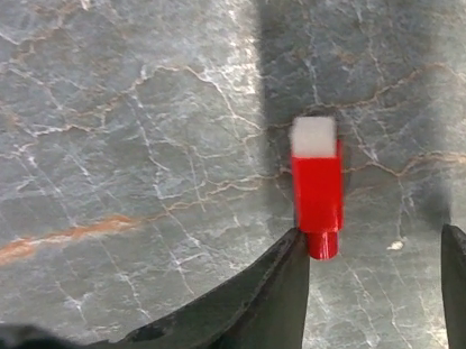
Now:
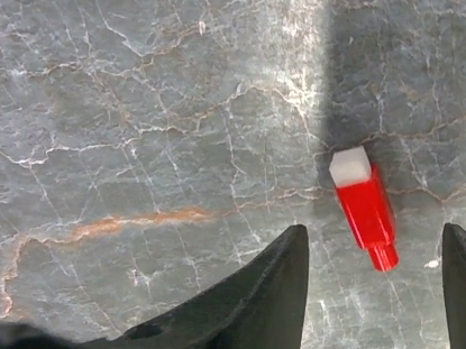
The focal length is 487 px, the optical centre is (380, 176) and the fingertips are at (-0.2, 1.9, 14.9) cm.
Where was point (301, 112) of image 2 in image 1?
[221, 91]
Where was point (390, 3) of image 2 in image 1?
out of view
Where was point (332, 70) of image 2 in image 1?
[250, 37]
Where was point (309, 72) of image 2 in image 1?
[223, 42]
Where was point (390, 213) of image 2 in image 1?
[342, 195]
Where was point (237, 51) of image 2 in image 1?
[133, 26]
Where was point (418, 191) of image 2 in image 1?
[368, 167]
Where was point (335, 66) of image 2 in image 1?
[252, 33]
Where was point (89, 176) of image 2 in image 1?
out of view
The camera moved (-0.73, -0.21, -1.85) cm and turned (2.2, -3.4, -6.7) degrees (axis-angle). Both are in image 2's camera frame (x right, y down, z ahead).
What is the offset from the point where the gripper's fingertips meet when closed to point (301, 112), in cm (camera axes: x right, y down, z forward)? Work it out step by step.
Match in image 1: (221, 91)
Lens distortion: small
Without the rotation = (221, 91) rotated by (-2.2, 3.4, 6.7) degrees = (263, 96)
Parallax in x = 263 − 301 = -38 px
Pixels from centre = 263 − 380 = -117 px
Depth = (focal length × move right − pixels from centre × move ahead) ÷ parallax = (487 × (-0.73) − (-117) × (-1.85)) ÷ (-38) = (-355.51 − 216.45) ÷ (-38) = -571.96 ÷ (-38) = 15.1 cm
Right of the camera = (x − centre x) × depth ÷ focal length = (301 − 380) × 15.1 ÷ 487 = -2.4 cm
Down from the camera = (y − centre y) × depth ÷ focal length = (112 − 176) × 15.1 ÷ 487 = -2.0 cm
From the fingertips = (right, down, depth) − fingertips = (-2.4, -2.0, 15.1) − (-0.2, 1.9, 14.9) = (-2.2, -3.9, 0.2) cm
Would the fingertips close on that exact spot? no
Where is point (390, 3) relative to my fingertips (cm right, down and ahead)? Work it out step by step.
Match in image 1: out of view, so can't triangulate
Depth ≈ 13.2 cm
Right of the camera = (x − centre x) × depth ÷ focal length = (390 − 380) × 13.2 ÷ 487 = 0.3 cm
Down from the camera = (y − centre y) × depth ÷ focal length = (3 − 176) × 13.2 ÷ 487 = -4.7 cm
From the fingertips = (right, down, depth) − fingertips = (0.3, -4.7, 13.2) − (-0.2, 1.9, 14.9) = (0.5, -6.6, -1.7) cm
Would the fingertips close on that exact spot? no
